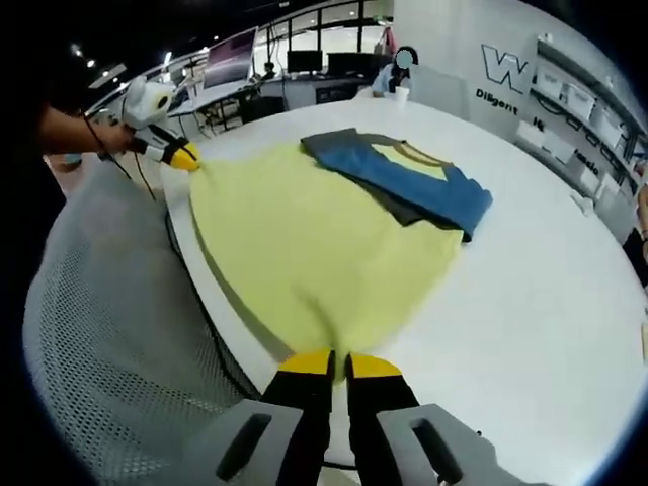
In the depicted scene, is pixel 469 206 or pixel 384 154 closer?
pixel 469 206

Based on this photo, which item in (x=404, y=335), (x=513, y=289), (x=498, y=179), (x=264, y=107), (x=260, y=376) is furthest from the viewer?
(x=264, y=107)

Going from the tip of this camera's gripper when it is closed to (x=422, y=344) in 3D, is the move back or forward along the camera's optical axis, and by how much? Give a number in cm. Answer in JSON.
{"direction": "forward", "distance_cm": 3.2}

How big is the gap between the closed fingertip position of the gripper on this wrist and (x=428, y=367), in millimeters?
79

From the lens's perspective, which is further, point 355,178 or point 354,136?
point 354,136

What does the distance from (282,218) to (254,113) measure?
2751 mm

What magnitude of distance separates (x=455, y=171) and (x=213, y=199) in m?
0.423

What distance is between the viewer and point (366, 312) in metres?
0.164

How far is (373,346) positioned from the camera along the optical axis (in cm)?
16.0

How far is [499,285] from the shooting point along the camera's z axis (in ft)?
0.641

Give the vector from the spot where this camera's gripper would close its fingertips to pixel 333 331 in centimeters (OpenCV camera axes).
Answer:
(-1.3, 0.0, 1.7)

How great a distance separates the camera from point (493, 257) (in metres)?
0.221

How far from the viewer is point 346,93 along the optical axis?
190.8 cm

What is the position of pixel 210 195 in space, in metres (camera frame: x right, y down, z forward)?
(-0.183, -0.084, 0.266)

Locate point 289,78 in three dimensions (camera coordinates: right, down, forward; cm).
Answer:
(-54.7, -205.1, 184.6)

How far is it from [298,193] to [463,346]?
267 millimetres

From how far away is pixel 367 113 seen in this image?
59.9 cm

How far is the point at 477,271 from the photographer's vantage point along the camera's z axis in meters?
0.207

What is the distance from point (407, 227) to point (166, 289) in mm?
300

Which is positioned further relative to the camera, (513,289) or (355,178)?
(355,178)

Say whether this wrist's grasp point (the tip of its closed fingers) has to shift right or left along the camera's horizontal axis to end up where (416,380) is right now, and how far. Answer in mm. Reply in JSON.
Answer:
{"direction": "right", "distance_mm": 53}

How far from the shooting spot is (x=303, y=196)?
0.913 feet

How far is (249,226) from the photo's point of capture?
0.780 ft

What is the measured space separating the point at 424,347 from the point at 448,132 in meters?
0.682

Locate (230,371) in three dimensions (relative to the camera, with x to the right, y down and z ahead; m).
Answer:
(-0.093, 0.104, 0.152)

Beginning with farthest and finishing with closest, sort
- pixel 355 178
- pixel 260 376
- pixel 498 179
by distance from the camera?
pixel 498 179
pixel 355 178
pixel 260 376

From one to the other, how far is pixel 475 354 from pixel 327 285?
0.154 metres
